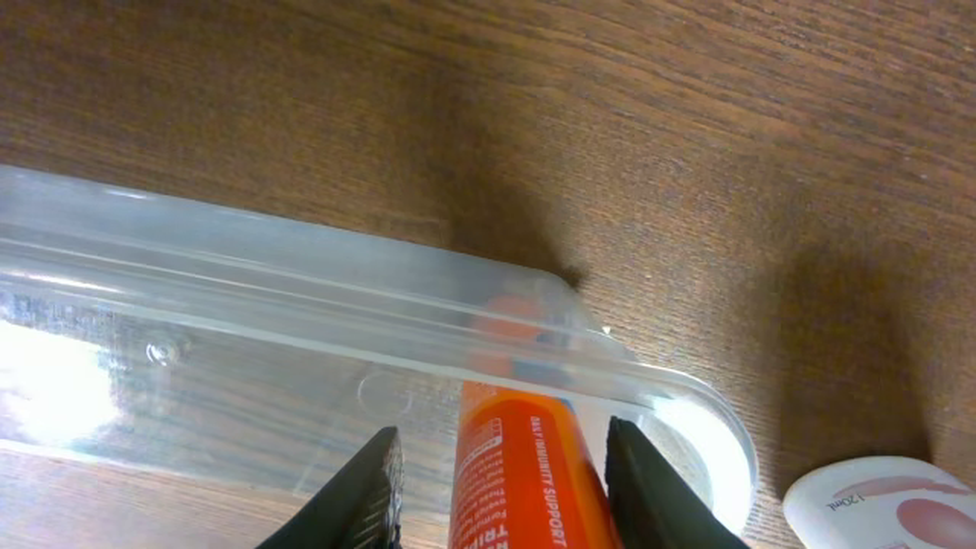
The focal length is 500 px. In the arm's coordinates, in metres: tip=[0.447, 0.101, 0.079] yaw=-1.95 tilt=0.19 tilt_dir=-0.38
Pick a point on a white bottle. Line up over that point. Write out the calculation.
White bottle: at (873, 502)
Going straight down, the gripper lands at: (482, 454)
Error right in the picture: about 0.137 m
Error up in the picture: about -0.062 m
Picture right, in the arm's axes = (cos(yaw), sin(yaw)) = (cos(-1.95), sin(-1.95)) = (-0.370, -0.929)
Picture up, in the arm's axes = (-sin(yaw), cos(yaw)) = (0.929, -0.370)
Move = error right * picture right + error up * picture up = 0.137 * (-0.370, -0.929) + (-0.062) * (0.929, -0.370) = (-0.108, -0.104) m
Target = tip + move = (0.447, 0.101) + (-0.108, -0.104) = (0.339, -0.003) m
Length of the move = sqrt((-0.108)^2 + (-0.104)^2) = 0.150 m
Lined up to begin with (within 0.02 m)? 0.150 >= 0.02, so no
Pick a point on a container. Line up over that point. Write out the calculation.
Container: at (154, 340)
Going straight down, the gripper lands at: (482, 454)
Error right in the picture: about -0.123 m
Error up in the picture: about -0.012 m (as if seen from straight overhead; perspective puts the point's pixel above the landing spot)
Picture right, in the arm's axes = (cos(yaw), sin(yaw)) = (cos(-1.95), sin(-1.95)) = (-0.370, -0.929)
Picture up, in the arm's axes = (-sin(yaw), cos(yaw)) = (0.929, -0.370)
Move = error right * picture right + error up * picture up = -0.123 * (-0.370, -0.929) + (-0.012) * (0.929, -0.370) = (0.034, 0.119) m
Target = tip + move = (0.447, 0.101) + (0.034, 0.119) = (0.481, 0.220) m
Length of the move = sqrt(0.034^2 + 0.119^2) = 0.124 m
Lined up to begin with (within 0.02 m)? 0.124 >= 0.02, so no
